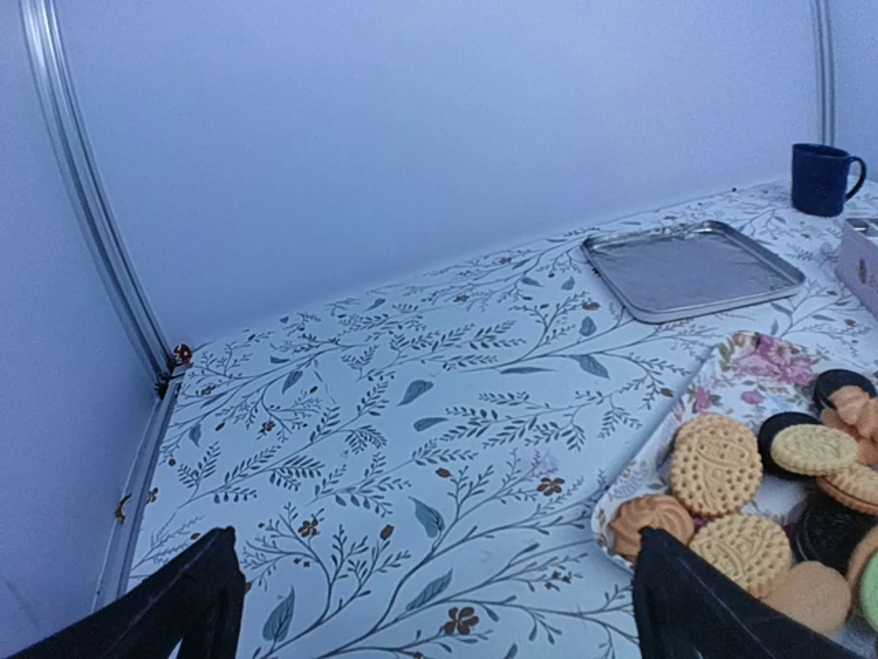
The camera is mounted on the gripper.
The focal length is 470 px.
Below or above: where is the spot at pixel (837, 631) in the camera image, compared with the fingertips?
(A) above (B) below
(B) below
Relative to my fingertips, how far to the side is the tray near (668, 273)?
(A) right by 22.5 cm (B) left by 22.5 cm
(A) right by 22.5 cm
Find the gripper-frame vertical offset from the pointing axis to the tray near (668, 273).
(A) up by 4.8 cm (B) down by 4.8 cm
(B) down by 4.8 cm
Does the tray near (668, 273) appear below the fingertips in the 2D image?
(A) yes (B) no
(B) no
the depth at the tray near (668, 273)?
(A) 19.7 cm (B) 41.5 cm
(B) 41.5 cm
